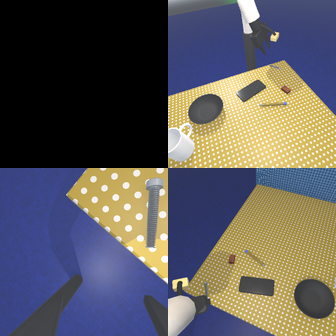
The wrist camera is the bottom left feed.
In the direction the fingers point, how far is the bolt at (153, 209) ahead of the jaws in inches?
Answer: 2.7
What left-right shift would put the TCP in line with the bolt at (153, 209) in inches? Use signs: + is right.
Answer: 2.1
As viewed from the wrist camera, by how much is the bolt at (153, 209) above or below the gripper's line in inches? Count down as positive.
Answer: -1.8
